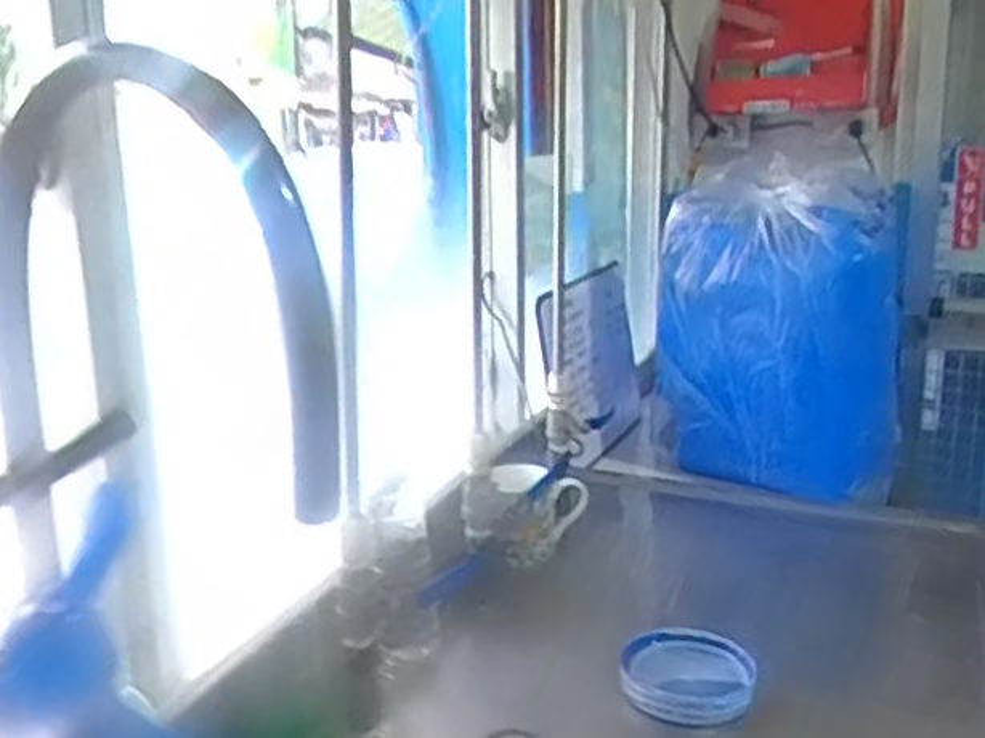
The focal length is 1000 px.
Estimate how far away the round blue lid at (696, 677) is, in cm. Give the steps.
Endpoints: (619, 677), (756, 677)
Physical span ≈ 12.7 cm
Span in the image = 756 - 619 = 137 px
Distance from the camera = focal length × physical span / span in the image = 1000 × 12.7 / 137 = 92.7 cm
